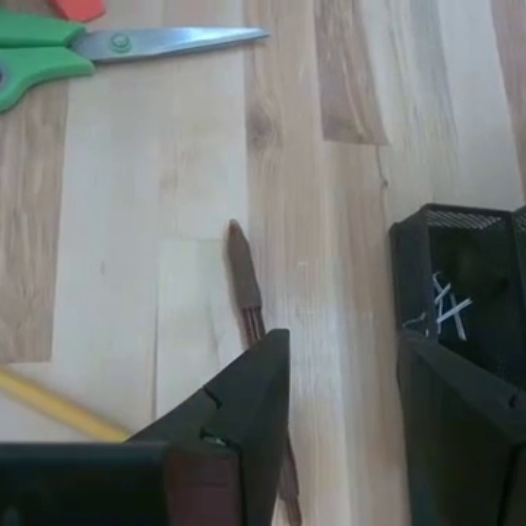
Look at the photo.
### With 6cm more along my pointing direction, would I still be short of the dark pencil at [247, 292]?
yes

### Sideways move to line up with the dark pencil at [247, 292], please.
left 3.6cm

